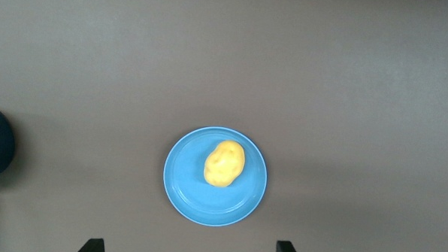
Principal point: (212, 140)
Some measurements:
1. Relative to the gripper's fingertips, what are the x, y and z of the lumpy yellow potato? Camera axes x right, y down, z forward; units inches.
1.3, -0.7, 14.2
